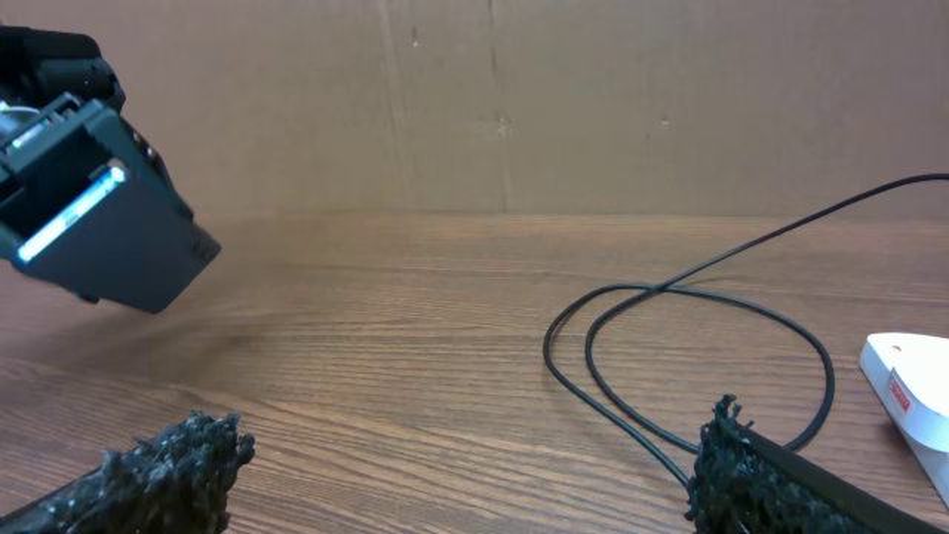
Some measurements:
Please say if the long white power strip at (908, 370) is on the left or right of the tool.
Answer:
Right.
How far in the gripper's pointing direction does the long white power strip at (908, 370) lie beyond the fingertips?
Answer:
15.1 cm.
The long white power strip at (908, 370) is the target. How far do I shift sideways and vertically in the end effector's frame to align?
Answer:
24.6 cm to the right and 9.4 cm down.
